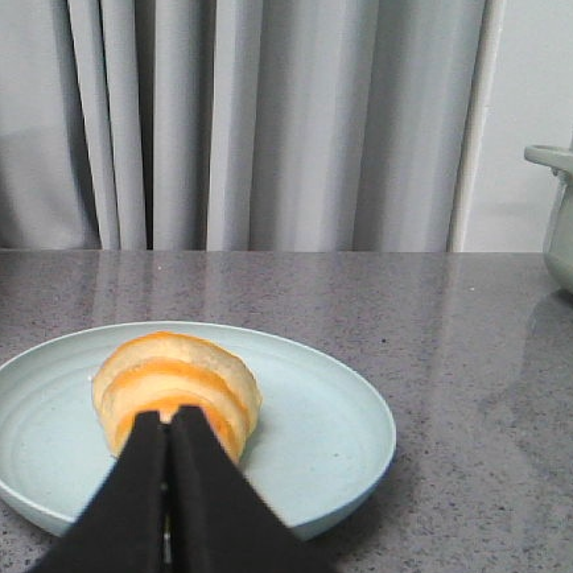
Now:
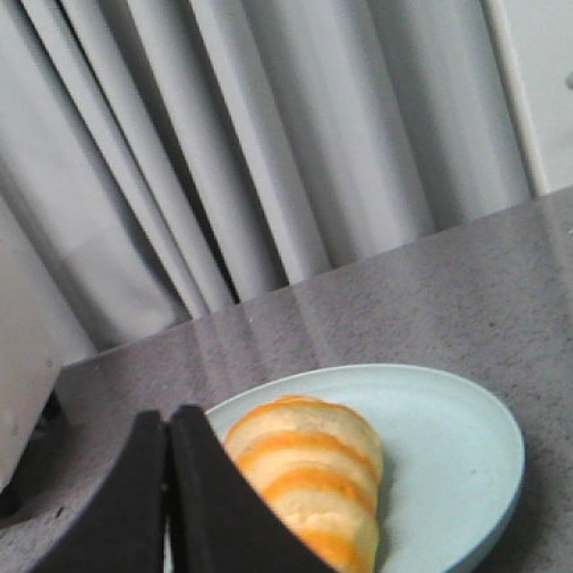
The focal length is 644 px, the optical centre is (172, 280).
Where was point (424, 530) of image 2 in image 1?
[277, 490]
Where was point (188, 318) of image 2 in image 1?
[97, 247]
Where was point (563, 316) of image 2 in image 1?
[447, 354]
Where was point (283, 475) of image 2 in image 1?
[166, 398]
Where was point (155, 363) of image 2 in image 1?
[52, 275]
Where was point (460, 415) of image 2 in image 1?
[338, 403]
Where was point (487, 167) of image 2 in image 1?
[419, 209]
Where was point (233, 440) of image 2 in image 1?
[123, 354]
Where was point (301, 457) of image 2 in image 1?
[188, 387]
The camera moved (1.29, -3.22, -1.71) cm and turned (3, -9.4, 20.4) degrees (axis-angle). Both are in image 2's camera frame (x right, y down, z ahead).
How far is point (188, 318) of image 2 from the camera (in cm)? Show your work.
Same point in image 1: (97, 247)
Lens distortion: small
With the camera's turn undone = (97, 247) rotated by (-3, 9.4, -20.4) degrees = (200, 290)
Parallax in y = 290 - 318 = -28 px
Pixels from centre = 290 - 280 = 10 px
Depth = (focal length × move down - pixels from centre × move ahead) / parallax = (644 × (-3.22) - 10 × (-1.71)) / (-28) = (-2073.68 - (-17.1)) / (-28) = -2056.58 / (-28) = 73.4 cm
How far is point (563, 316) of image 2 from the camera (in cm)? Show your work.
Same point in image 1: (447, 354)
Lens distortion: small
With the camera's turn undone = (447, 354) rotated by (-3, 9.4, -20.4) degrees = (598, 266)
Parallax in y = 266 - 316 = -50 px
Pixels from centre = 266 - 280 = -14 px
Depth = (focal length × move down - pixels from centre × move ahead) / parallax = (644 × (-3.22) - (-14) × (-1.71)) / (-50) = (-2073.68 - 23.94) / (-50) = -2097.62 / (-50) = 42.0 cm
